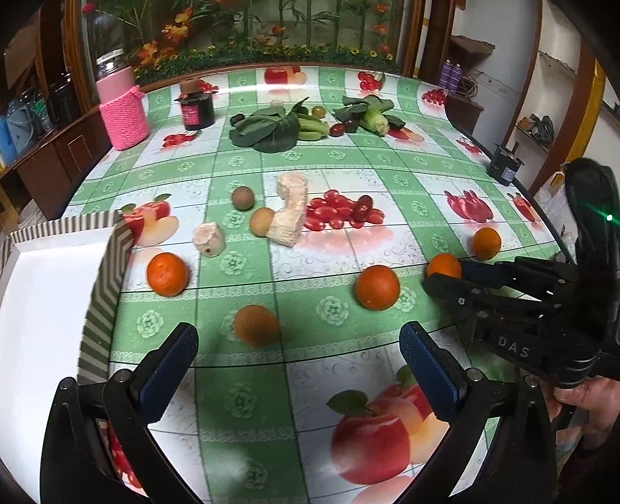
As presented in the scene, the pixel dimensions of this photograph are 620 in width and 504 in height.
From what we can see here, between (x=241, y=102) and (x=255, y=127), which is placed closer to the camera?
(x=255, y=127)

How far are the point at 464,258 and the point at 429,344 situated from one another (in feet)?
0.541

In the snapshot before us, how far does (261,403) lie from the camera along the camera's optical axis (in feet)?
0.395

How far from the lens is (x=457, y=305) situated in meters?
0.135

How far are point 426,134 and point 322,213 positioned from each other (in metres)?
0.347

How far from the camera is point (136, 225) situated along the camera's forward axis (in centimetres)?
20.2

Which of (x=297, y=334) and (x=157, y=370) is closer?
(x=157, y=370)

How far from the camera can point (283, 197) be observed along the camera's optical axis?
0.226 metres

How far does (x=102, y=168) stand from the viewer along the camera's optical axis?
276 millimetres

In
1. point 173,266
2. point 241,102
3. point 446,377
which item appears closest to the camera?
point 446,377

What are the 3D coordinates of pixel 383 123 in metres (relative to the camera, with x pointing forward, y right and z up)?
(0.321, 0.134, 0.207)

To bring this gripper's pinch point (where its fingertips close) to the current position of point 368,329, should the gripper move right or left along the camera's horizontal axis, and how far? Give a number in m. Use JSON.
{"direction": "right", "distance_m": 0.048}

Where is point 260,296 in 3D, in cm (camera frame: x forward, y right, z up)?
(16.7, -2.7, -3.0)

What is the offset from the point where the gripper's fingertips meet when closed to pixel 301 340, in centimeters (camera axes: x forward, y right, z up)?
(1.8, 0.2, -2.1)

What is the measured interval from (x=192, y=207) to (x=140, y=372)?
7.24 inches

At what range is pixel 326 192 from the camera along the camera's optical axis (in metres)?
0.238

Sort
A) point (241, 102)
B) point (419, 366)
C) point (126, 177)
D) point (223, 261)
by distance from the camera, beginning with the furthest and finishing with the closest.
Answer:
point (241, 102)
point (126, 177)
point (223, 261)
point (419, 366)

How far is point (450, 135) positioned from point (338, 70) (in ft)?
0.945

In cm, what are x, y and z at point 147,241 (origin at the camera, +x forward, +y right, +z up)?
(19.1, -14.1, 1.2)

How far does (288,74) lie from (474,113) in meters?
1.499

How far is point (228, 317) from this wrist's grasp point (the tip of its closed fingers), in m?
0.055

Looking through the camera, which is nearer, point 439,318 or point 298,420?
point 298,420

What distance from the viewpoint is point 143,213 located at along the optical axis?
21.2 centimetres

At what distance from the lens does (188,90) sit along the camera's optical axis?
281mm

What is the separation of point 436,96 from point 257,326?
0.667 metres

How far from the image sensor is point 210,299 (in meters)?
0.162

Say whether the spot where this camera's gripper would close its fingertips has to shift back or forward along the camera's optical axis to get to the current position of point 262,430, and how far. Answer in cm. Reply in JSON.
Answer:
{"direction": "back", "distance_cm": 2.1}
